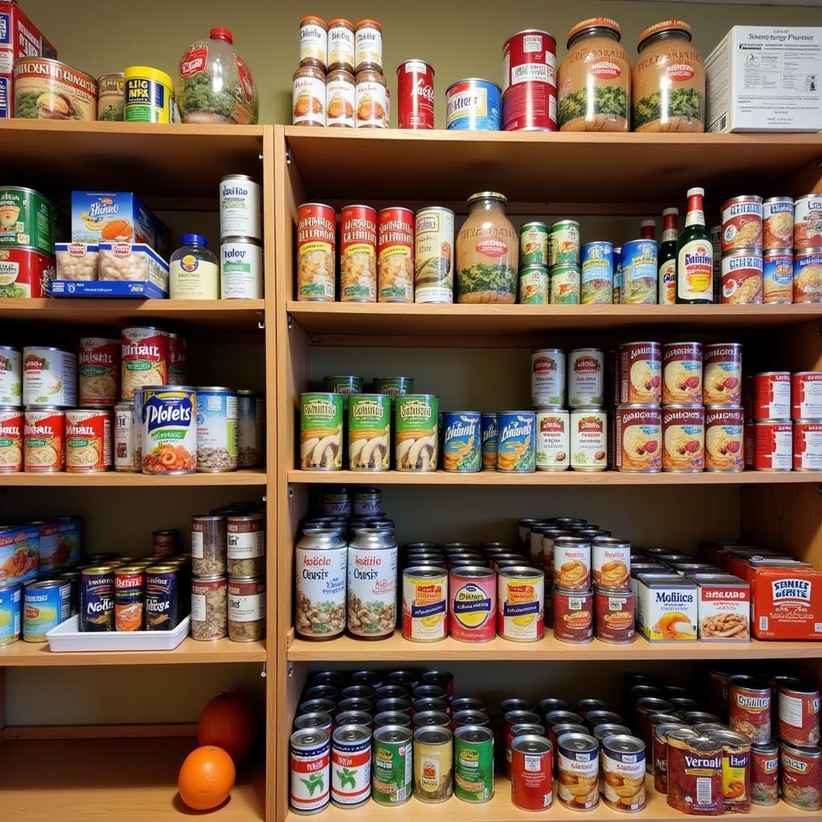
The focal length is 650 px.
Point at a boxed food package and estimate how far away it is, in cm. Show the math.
Position in the image: (116, 220)
Edges: (71, 208), (170, 235)
Span in pixels = √((170 - 71)² + (235 - 208)²) = 103 px
True span ≈ 18.8 cm
Depth = focal length × true span / span in pixels = 650 × 18.8 / 103 = 118.6 cm
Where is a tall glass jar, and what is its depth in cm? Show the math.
Position in the image: (594, 79)
Edges: (592, 131), (596, 18)
Span in pixels = √((596 - 592)² + (131 - 18)²) = 113 px
True span ≈ 20.9 cm
Depth = focal length × true span / span in pixels = 650 × 20.9 / 113 = 120.2 cm
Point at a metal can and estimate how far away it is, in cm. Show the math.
Position in the image: (434, 254)
Edges: (433, 302), (434, 206)
Span in pixels = √((434 - 433)² + (302 - 206)²) = 96 px
True span ≈ 17.4 cm
Depth = focal length × true span / span in pixels = 650 × 17.4 / 96 = 117.8 cm
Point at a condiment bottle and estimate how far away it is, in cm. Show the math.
Position in the image: (694, 254)
Edges: (693, 303), (695, 189)
Span in pixels = √((695 - 693)² + (303 - 189)²) = 114 px
True span ≈ 21.0 cm
Depth = focal length × true span / span in pixels = 650 × 21.0 / 114 = 119.7 cm
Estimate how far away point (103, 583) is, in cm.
118.5
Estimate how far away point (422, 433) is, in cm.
117.6
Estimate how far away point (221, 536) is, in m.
1.202
